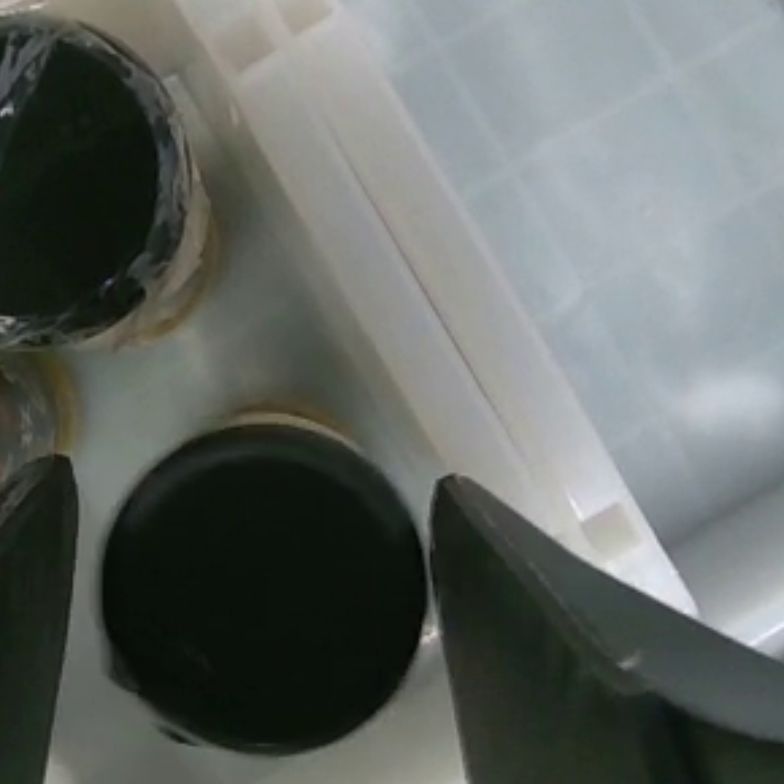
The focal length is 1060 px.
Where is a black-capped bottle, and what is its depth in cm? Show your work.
Pixel: (260, 582)
Opposite edges: (263, 414), (263, 752)
Size in pixels = 752 − 414 = 338 px
Real size ≈ 4.1 cm
Depth = focal length × real size ÷ size in pixels = 1060 × 4.1 ÷ 338 = 12.9 cm
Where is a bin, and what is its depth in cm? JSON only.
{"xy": [652, 112], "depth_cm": 22.9}
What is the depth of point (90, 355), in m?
0.233
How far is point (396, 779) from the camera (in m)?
0.198
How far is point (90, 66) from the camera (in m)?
0.125
